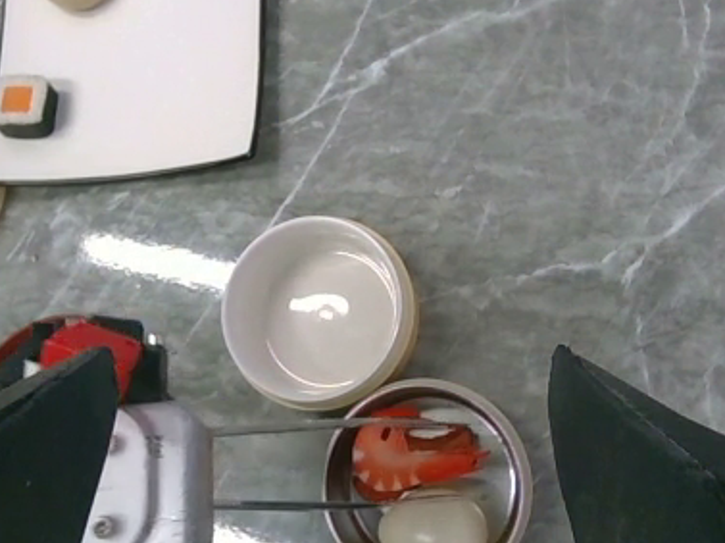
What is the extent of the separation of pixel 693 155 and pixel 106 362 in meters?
0.418

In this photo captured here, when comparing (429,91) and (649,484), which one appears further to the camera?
(429,91)

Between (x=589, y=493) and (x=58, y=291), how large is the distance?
0.492 meters

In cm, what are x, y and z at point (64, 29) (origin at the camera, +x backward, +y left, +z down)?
(-57.3, 22.7, -18.4)

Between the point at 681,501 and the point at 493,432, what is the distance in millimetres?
362

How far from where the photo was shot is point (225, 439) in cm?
49.3

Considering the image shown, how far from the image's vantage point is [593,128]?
19.03 inches

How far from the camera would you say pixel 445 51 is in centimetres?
51.6

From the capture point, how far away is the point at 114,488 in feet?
0.609

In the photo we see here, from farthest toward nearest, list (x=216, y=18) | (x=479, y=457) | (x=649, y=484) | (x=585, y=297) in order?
(x=216, y=18) > (x=585, y=297) > (x=479, y=457) > (x=649, y=484)

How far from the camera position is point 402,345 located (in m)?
0.436

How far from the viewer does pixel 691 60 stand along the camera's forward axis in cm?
47.9

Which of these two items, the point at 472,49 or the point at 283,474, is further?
the point at 472,49

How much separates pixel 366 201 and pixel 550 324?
14.4 centimetres

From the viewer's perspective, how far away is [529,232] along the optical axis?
47.8cm

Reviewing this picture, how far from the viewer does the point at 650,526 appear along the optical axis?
9.7cm

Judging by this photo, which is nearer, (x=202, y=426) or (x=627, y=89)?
(x=202, y=426)

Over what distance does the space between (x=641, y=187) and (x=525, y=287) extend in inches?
3.71

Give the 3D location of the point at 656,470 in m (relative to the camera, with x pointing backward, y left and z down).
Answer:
(-0.095, -0.037, 0.025)

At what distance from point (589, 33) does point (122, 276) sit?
0.358m

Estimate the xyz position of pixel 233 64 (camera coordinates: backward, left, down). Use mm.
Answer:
(-531, 91, -145)

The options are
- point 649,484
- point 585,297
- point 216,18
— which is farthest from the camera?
point 216,18

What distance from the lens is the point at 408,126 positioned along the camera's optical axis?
0.510 metres
